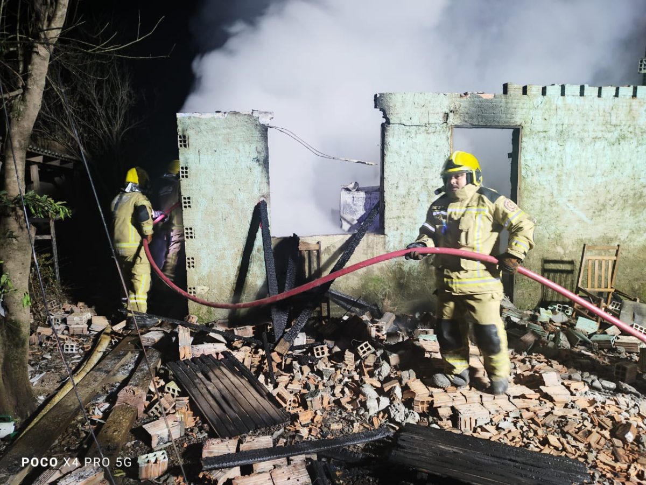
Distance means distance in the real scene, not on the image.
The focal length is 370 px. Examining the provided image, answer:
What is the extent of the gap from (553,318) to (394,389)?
3561 mm

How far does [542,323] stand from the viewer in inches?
229

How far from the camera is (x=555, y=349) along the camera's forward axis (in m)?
5.01

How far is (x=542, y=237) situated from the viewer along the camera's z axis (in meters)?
6.20

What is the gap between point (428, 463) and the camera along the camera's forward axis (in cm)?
284

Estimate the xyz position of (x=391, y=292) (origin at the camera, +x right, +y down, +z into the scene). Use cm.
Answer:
(115, 83, 620)

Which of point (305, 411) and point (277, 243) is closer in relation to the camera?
point (305, 411)

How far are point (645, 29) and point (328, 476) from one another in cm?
1685

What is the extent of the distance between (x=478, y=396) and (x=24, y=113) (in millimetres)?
4977

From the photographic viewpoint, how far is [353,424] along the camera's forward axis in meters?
3.57

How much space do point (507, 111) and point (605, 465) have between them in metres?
4.86

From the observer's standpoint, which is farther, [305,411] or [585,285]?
[585,285]

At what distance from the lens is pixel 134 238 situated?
5.82 m

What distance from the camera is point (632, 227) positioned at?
630cm

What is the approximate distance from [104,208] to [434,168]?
7.91m

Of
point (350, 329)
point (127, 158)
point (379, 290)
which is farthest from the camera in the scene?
point (127, 158)

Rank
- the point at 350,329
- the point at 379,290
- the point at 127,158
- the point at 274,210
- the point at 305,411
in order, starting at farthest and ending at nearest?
the point at 274,210, the point at 127,158, the point at 379,290, the point at 350,329, the point at 305,411

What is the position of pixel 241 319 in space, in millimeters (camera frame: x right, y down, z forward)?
(-1264, 1205, 5785)

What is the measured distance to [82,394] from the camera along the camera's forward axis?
391 cm

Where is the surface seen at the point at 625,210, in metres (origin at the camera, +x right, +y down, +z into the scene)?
(5.09, -0.54, 6.23)

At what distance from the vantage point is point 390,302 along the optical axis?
244 inches

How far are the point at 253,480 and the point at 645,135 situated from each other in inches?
296

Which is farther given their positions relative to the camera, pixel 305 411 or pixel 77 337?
pixel 77 337
